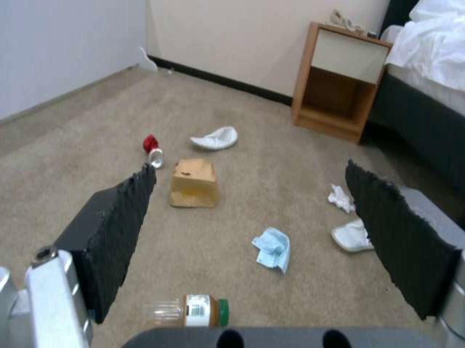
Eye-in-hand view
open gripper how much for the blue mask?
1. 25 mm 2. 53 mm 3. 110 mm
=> 3.
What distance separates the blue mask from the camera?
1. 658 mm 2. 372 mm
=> 1.
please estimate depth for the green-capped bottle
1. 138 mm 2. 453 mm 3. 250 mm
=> 2.
